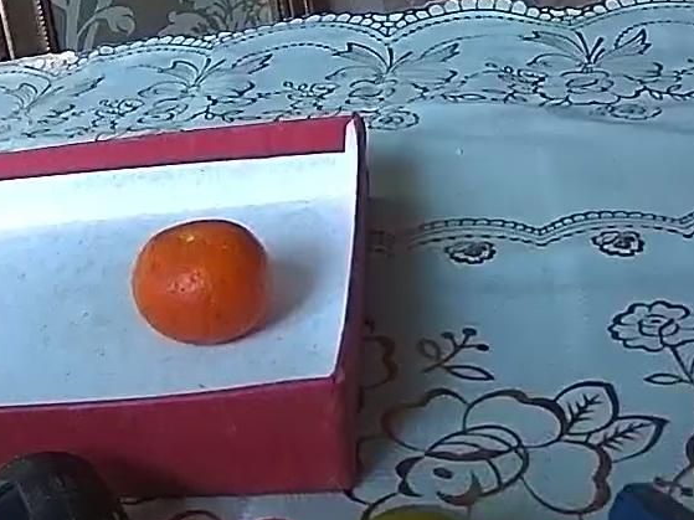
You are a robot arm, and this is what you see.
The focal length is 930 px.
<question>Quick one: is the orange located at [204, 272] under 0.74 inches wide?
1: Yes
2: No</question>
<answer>2</answer>
